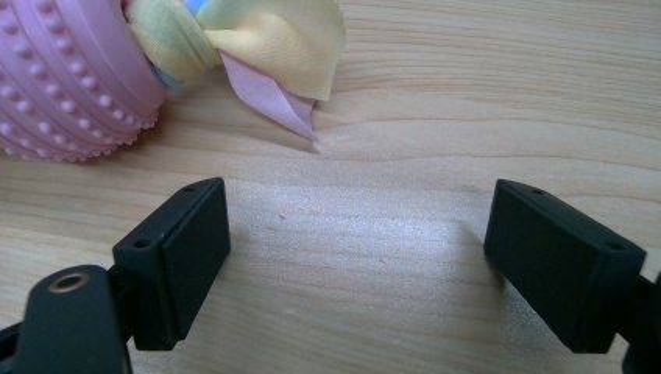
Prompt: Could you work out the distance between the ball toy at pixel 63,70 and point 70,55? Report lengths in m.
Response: Around 0.004 metres, point to point.

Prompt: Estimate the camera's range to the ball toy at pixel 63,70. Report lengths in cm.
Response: I'd say 7.9 centimetres.

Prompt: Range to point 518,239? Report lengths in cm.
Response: Point 518,239 sits about 7.6 centimetres away.

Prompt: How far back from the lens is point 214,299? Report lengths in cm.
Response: It's 9.5 centimetres away.

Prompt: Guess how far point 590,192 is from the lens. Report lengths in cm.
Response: 10.8 centimetres.

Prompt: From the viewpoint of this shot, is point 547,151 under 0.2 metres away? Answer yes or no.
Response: yes

